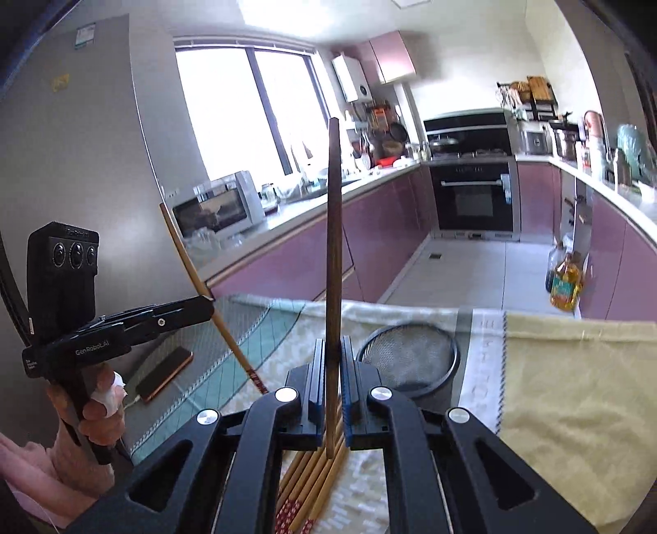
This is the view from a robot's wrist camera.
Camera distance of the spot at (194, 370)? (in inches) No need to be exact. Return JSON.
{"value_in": 16}
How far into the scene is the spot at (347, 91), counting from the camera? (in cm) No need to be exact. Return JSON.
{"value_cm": 196}
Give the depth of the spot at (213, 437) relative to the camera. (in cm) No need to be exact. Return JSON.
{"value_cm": 6}
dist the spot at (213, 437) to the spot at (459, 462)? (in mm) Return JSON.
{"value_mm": 70}
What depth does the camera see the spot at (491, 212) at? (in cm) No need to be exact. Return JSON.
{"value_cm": 189}
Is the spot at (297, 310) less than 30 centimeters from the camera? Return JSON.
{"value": false}
